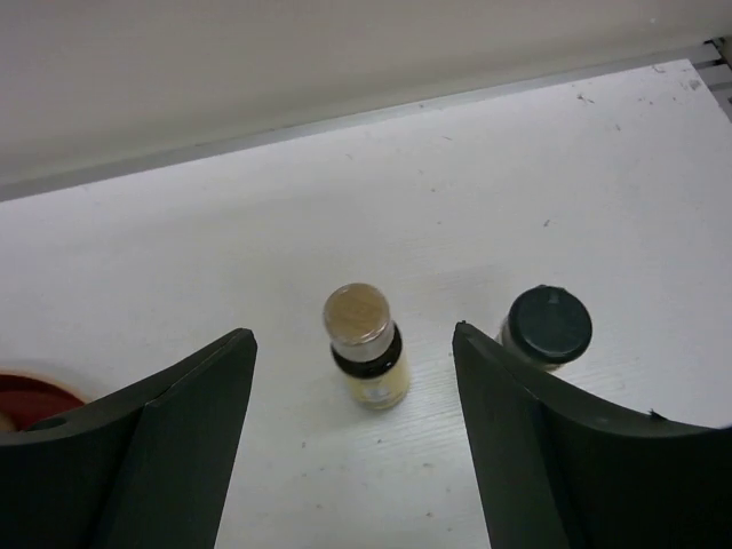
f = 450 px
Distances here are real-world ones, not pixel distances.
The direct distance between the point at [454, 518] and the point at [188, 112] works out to 39.3 cm.
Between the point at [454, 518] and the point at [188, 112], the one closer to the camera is the point at [454, 518].
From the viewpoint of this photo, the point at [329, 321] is 18.5 cm away.
